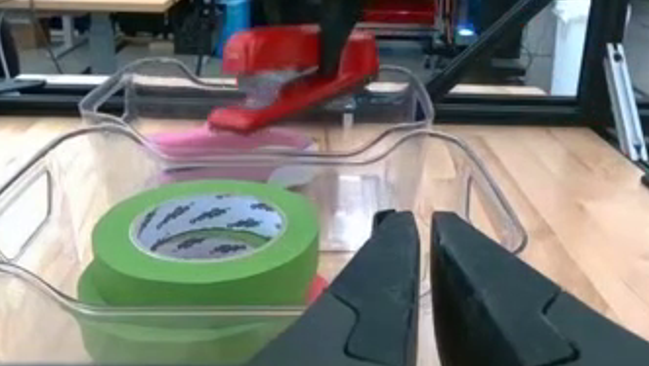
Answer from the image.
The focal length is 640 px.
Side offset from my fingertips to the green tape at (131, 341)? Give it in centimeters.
It comes to 11.6 centimeters to the left.

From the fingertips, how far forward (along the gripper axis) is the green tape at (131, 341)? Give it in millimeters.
About 136 millimeters, forward only.

